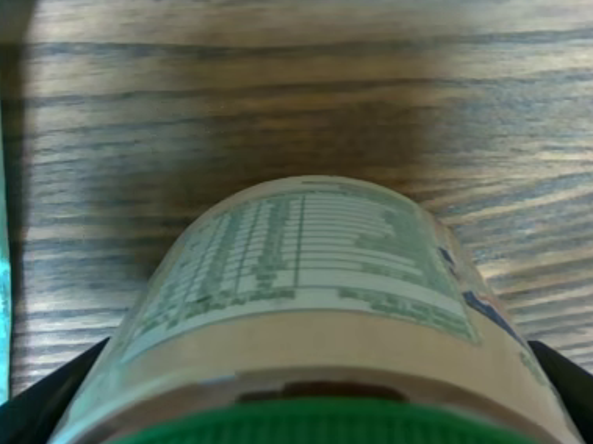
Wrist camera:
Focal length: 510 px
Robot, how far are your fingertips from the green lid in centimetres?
5.0 centimetres.
